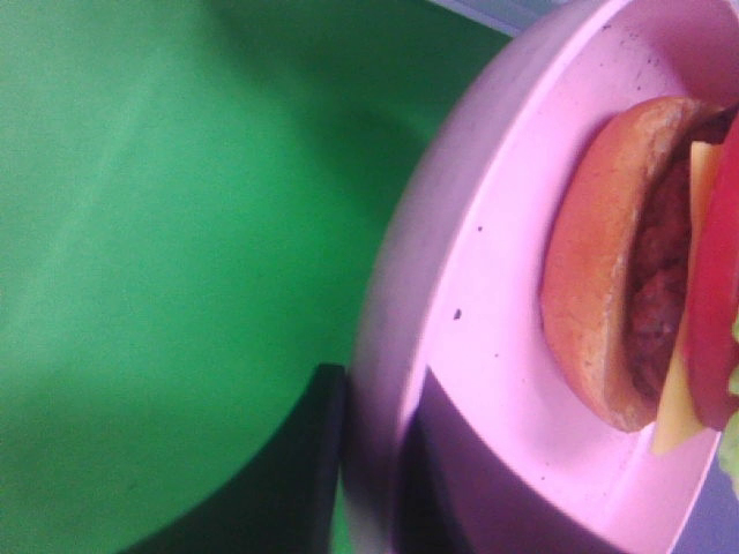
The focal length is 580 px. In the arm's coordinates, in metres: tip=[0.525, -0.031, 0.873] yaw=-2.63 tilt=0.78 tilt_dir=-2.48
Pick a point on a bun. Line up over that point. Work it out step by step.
Bun: at (589, 256)
Spot straight below the gripper: (127, 284)
Error right in the picture: about 0.070 m
Error up in the picture: about 0.023 m
Picture right, in the arm's axes = (cos(yaw), sin(yaw)) = (cos(-2.63), sin(-2.63)) = (-0.872, -0.490)
Picture up, in the arm's axes = (-sin(yaw), cos(yaw)) = (0.490, -0.872)
Move = error right * picture right + error up * picture up = 0.070 * (-0.872, -0.490) + 0.023 * (0.490, -0.872) = (-0.050, -0.054) m
New position = tip + move = (0.525, -0.031) + (-0.050, -0.054) = (0.475, -0.085) m
Distance to move = sqrt((-0.050)^2 + (-0.054)^2) = 0.074 m
Already lined up (within 0.02 m)? 0.074 >= 0.02, so no
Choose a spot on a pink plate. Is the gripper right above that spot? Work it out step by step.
Pink plate: at (470, 191)
Spot straight below the gripper: (127, 284)
Error right in the picture: about -0.003 m
Error up in the picture: about 0.048 m
Picture right, in the arm's axes = (cos(yaw), sin(yaw)) = (cos(-2.63), sin(-2.63)) = (-0.872, -0.490)
Picture up, in the arm's axes = (-sin(yaw), cos(yaw)) = (0.490, -0.872)
Move = error right * picture right + error up * picture up = -0.003 * (-0.872, -0.490) + 0.048 * (0.490, -0.872) = (0.026, -0.040) m
New position = tip + move = (0.525, -0.031) + (0.026, -0.040) = (0.551, -0.071) m
Distance to move = sqrt(0.026^2 + (-0.040)^2) = 0.048 m
Lined up (within 0.02 m)? 0.048 >= 0.02, so no
